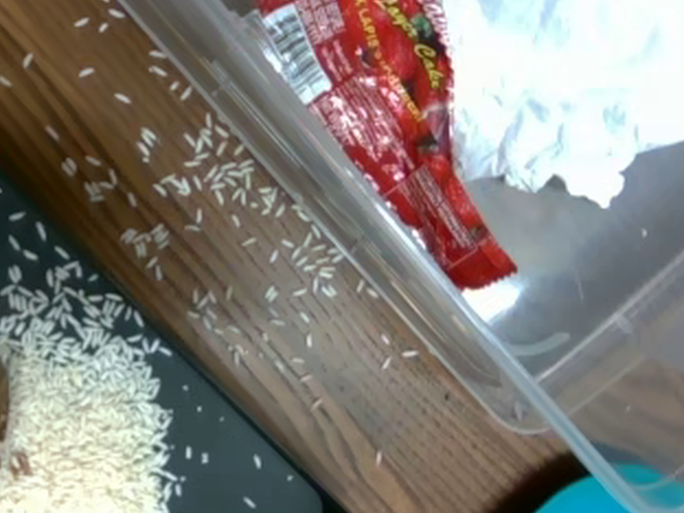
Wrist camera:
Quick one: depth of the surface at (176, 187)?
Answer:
Its depth is about 28.6 cm.
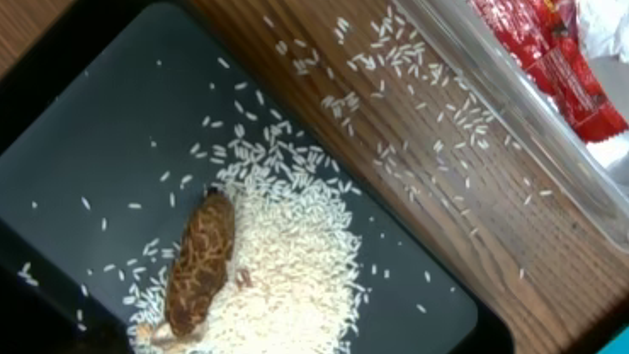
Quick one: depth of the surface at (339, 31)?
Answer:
Its depth is about 28.6 cm.
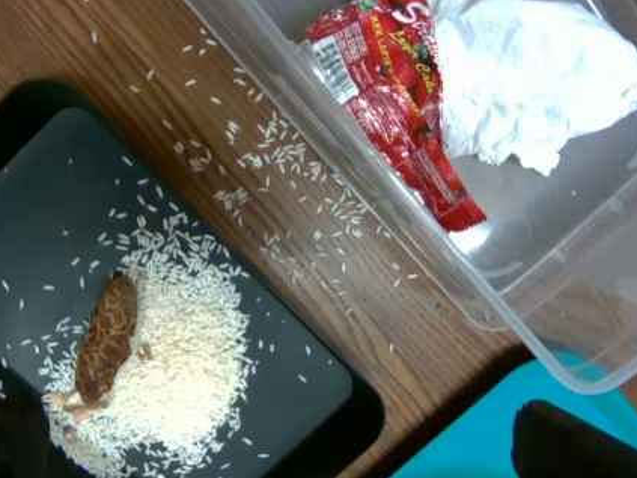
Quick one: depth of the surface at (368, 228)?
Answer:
Its depth is about 30.6 cm.
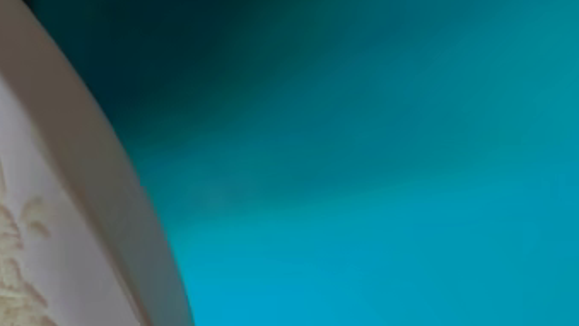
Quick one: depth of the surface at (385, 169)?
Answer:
Its depth is about 19.2 cm.
